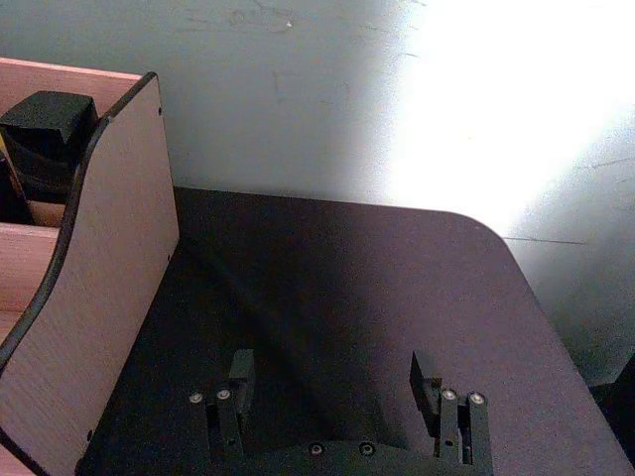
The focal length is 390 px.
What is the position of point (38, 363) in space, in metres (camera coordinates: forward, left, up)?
(0.153, 0.110, -0.050)

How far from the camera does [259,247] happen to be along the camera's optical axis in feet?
1.08

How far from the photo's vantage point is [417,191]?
1.355 feet

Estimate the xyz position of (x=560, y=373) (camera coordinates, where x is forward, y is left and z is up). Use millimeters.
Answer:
(275, -174, -96)

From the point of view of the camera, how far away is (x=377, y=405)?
241 mm

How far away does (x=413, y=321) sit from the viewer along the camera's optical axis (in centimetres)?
29.2

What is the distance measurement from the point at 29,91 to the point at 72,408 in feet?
0.64

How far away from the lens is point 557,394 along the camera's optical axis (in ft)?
0.86

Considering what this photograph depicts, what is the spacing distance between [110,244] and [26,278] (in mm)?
41

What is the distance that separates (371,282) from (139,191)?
18.3 centimetres

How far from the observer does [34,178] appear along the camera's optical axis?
0.18 metres

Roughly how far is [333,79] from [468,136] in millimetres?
141

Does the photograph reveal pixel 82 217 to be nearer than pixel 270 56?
Yes

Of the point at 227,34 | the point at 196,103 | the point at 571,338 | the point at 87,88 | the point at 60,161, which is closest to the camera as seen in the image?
the point at 60,161

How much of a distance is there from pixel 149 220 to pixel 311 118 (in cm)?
17.5

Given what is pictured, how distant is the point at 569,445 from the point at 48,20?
470 millimetres

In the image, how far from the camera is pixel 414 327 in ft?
0.94

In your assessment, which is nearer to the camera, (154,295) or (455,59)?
(154,295)

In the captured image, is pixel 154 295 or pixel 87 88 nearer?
pixel 87 88

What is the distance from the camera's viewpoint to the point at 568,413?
0.25 meters

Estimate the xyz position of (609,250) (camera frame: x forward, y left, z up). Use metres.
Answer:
(0.478, -0.364, -0.015)

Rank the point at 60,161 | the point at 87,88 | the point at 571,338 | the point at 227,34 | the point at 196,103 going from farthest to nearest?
the point at 571,338
the point at 196,103
the point at 227,34
the point at 87,88
the point at 60,161

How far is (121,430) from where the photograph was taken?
0.692ft
